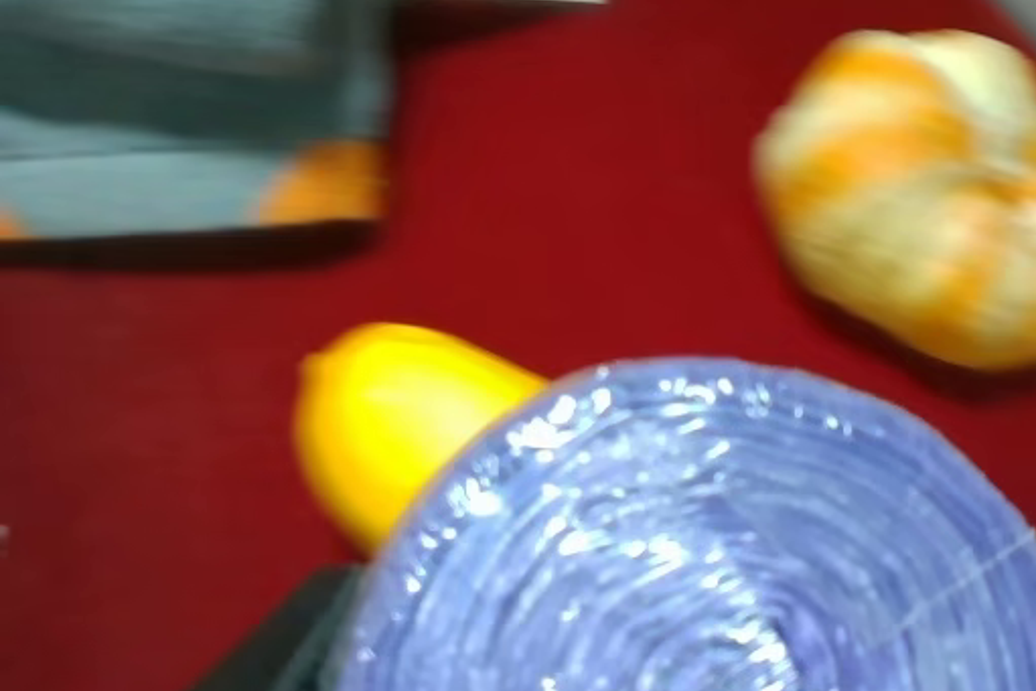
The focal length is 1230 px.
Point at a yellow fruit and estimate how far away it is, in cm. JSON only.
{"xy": [394, 402], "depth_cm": 30.2}
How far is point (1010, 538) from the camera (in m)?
0.10
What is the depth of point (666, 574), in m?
0.09
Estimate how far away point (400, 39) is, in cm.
39.2
